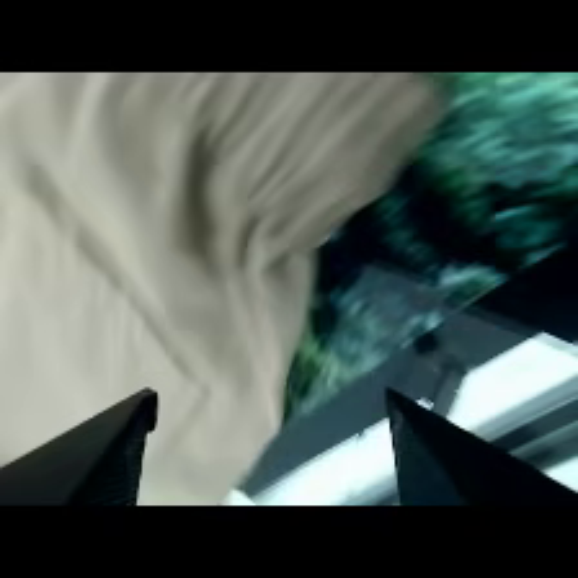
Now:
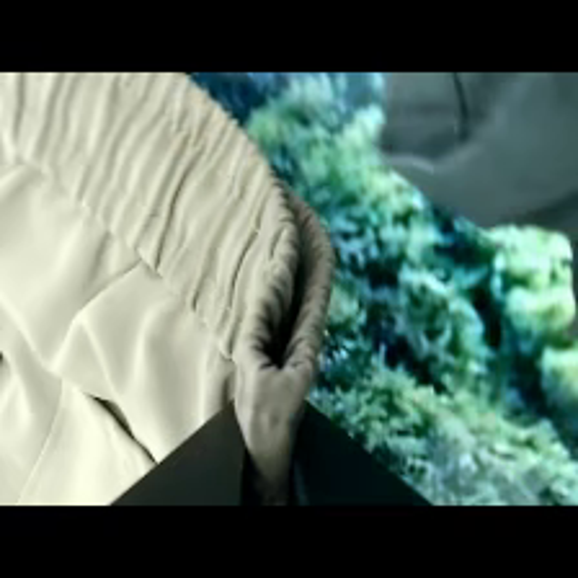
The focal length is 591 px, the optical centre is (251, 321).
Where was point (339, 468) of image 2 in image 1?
on the gripper
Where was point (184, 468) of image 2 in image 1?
on the gripper
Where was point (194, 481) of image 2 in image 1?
on the gripper
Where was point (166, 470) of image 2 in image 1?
on the gripper
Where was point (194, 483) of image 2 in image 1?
on the gripper
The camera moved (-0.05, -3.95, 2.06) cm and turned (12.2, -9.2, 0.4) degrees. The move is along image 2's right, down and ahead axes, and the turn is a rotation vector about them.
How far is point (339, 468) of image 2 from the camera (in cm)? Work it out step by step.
Same point in image 1: it moves with the camera, so can't triangulate
Depth ≈ 11.4 cm
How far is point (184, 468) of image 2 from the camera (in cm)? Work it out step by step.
Same point in image 1: it moves with the camera, so can't triangulate
Depth ≈ 11.3 cm
